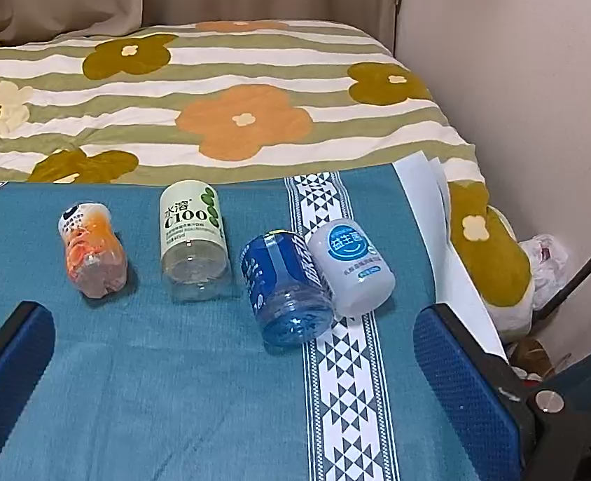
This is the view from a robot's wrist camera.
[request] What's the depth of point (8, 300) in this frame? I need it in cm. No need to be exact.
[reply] 37 centimeters
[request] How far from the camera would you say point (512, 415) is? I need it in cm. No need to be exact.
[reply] 7 centimeters
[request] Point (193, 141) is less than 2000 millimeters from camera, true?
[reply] Yes
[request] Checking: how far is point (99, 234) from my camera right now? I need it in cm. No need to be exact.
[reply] 37 centimeters
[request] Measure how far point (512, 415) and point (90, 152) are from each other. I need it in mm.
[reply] 911 millimeters
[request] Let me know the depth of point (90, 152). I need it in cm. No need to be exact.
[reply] 82 centimeters
